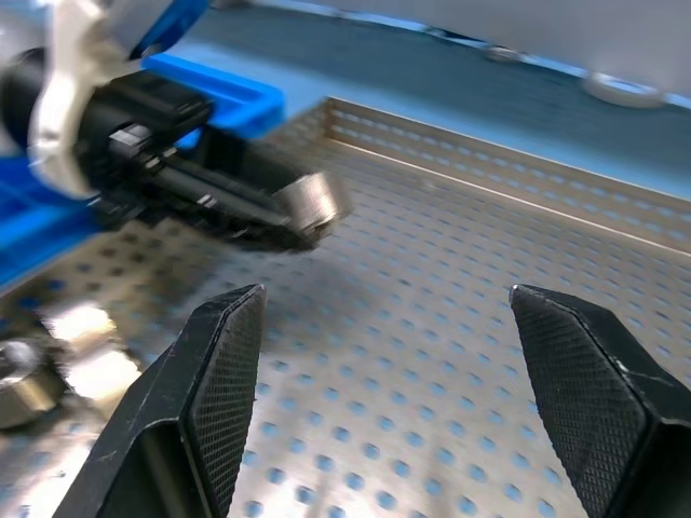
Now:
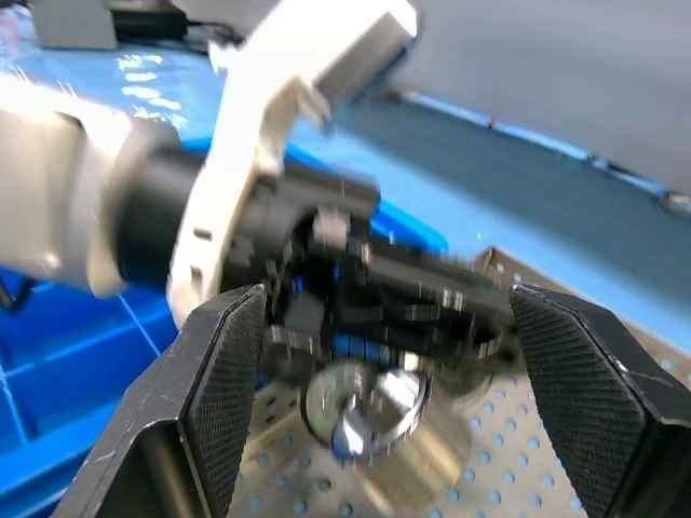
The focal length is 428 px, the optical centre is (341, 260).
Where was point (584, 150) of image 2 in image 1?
[423, 24]
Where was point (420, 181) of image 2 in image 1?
[273, 69]
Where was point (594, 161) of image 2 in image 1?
[431, 32]
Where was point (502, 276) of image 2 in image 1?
[344, 121]
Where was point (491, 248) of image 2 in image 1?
[328, 98]
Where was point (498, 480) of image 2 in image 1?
[344, 247]
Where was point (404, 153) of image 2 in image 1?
[256, 49]
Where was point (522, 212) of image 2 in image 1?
[366, 78]
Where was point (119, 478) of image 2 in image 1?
on the gripper
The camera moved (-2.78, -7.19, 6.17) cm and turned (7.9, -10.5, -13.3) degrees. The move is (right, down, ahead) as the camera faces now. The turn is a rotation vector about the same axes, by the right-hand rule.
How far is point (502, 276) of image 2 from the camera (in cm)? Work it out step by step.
Same point in image 1: (344, 121)
Lens distortion: small
Corrected for the turn = (344, 121) rotated by (-7.9, 10.5, 13.3) degrees = (447, 194)
Shift in y = 194 - 276 = -82 px
Pixels from centre = 194 - 260 = -66 px
Depth = (focal length * move down - pixels from centre * move ahead) / shift = (428 * (-7.19) - (-66) * 6.17) / (-82) = (-3077.32 - (-407.22)) / (-82) = -2670.1 / (-82) = 32.6 cm
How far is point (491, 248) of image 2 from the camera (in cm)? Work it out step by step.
Same point in image 1: (328, 98)
Lens distortion: small
Corrected for the turn = (328, 98) rotated by (-7.9, 10.5, 13.3) degrees = (436, 170)
Shift in y = 170 - 248 = -78 px
Pixels from centre = 170 - 260 = -90 px
Depth = (focal length * move down - pixels from centre * move ahead) / shift = (428 * (-7.19) - (-90) * 6.17) / (-78) = (-3077.32 - (-555.3)) / (-78) = -2522.02 / (-78) = 32.3 cm
